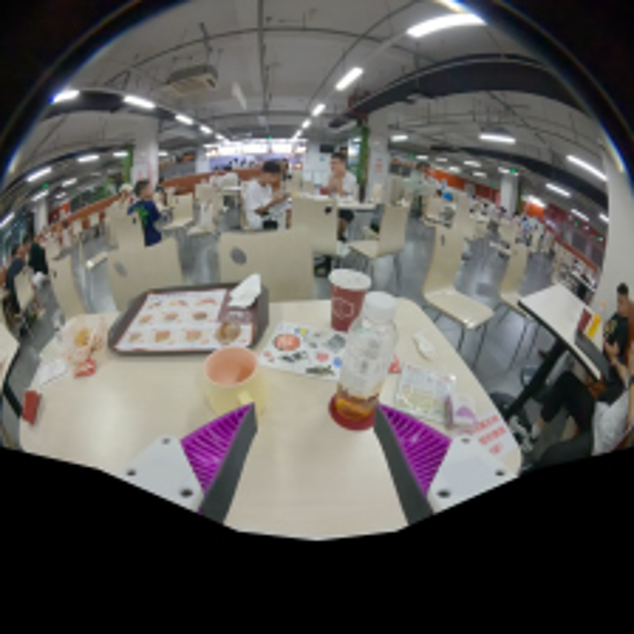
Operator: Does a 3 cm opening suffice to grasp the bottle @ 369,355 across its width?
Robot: No.
